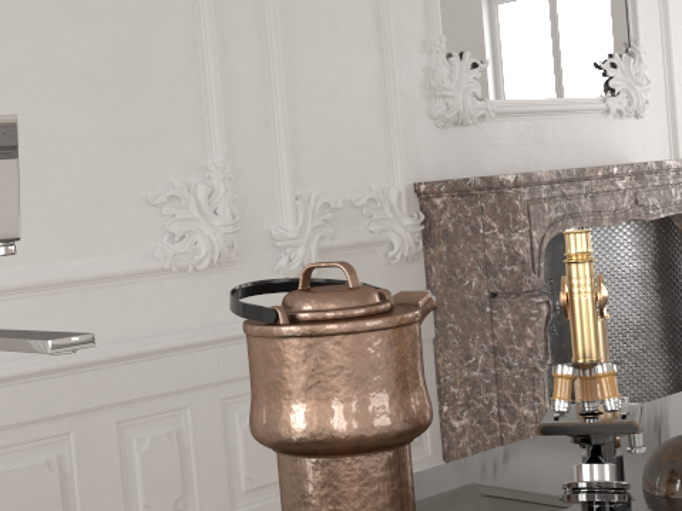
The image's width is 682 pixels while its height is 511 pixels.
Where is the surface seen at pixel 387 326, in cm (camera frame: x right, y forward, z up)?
(4, 114, -6)

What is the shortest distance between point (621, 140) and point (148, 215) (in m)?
2.74

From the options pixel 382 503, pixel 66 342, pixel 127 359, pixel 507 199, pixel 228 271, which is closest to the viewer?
pixel 66 342

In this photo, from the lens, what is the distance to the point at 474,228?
4828mm

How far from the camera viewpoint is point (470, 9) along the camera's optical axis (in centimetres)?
527

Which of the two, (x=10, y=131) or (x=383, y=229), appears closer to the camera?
(x=10, y=131)

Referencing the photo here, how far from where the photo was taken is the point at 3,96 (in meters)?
3.71

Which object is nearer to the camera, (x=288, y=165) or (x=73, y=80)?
(x=73, y=80)

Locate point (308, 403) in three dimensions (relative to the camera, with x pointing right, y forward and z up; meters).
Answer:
(-0.03, 1.13, -0.13)

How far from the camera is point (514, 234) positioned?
4.71m

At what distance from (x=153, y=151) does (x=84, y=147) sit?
10.5 inches

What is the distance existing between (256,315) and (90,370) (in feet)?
9.30

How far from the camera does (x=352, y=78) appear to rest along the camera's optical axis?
4.77 metres

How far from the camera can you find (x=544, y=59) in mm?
5613

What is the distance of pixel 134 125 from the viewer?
4052mm

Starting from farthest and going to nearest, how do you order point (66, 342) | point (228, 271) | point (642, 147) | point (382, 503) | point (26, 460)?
point (642, 147) → point (228, 271) → point (26, 460) → point (382, 503) → point (66, 342)

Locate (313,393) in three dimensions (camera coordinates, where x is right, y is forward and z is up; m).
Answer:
(-0.02, 1.13, -0.12)

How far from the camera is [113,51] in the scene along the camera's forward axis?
13.1ft

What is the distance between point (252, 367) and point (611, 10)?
514 centimetres

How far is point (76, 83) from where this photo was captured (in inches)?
153

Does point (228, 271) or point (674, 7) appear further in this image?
point (674, 7)

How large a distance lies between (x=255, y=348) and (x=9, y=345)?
1.11ft

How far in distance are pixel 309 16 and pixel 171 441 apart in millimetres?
1636
